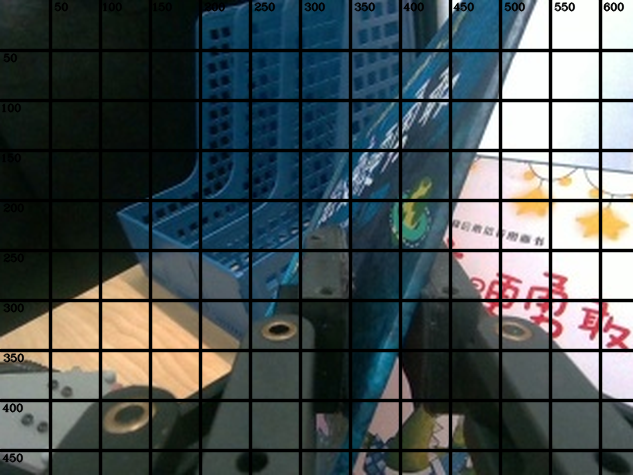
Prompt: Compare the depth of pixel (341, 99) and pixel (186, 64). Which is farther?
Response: pixel (186, 64)

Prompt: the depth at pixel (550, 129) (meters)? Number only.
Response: 1.698

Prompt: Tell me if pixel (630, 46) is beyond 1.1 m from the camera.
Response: Yes

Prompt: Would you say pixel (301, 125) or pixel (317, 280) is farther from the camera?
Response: pixel (301, 125)

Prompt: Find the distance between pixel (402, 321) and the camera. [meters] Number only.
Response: 0.078

